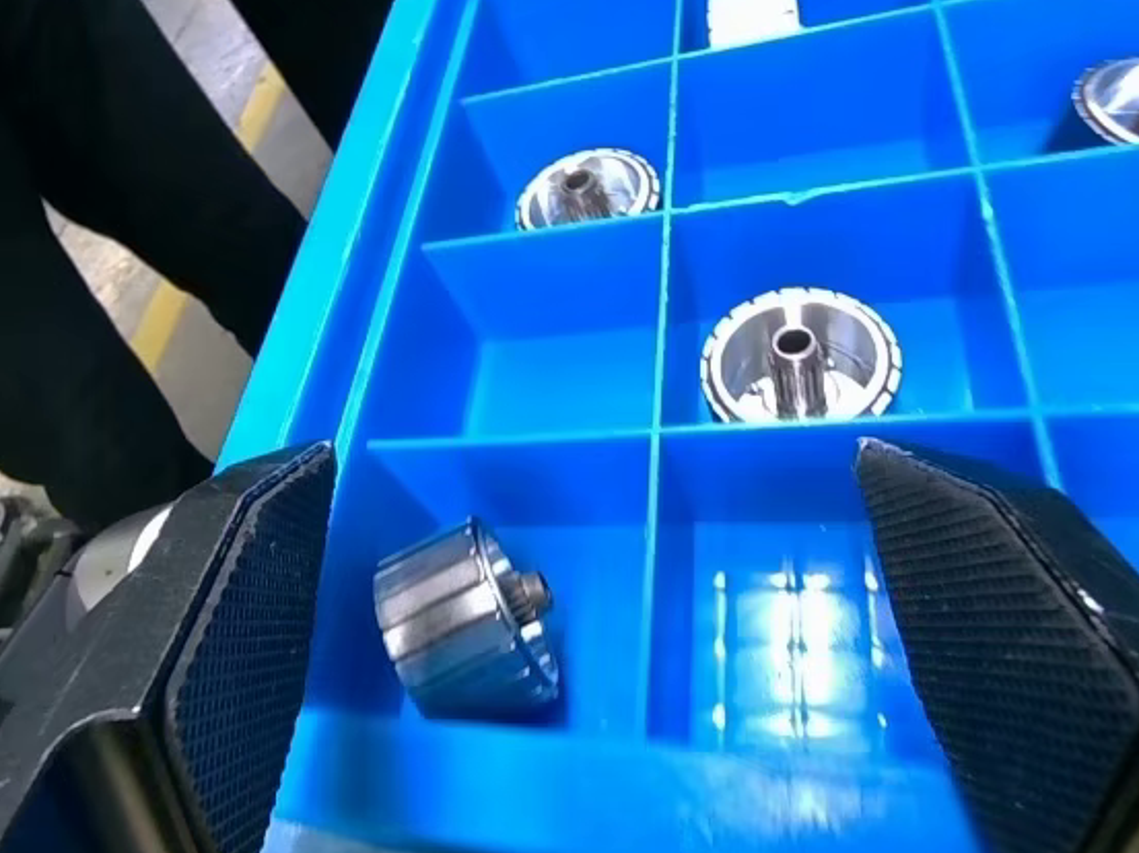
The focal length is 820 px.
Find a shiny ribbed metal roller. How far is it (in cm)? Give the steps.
Pixel: (470, 656)
Edge pixels: (430, 538), (511, 714)
Size in the image = sqrt((511 - 430)^2 + (714 - 538)^2) = 194 px
Actual size ≈ 3.0 cm
Distance = focal length * actual size / size in the image = 820 * 3.0 / 194 = 12.7 cm
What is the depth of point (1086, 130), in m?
0.142
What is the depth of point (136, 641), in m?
0.065
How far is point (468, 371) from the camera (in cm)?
17.9
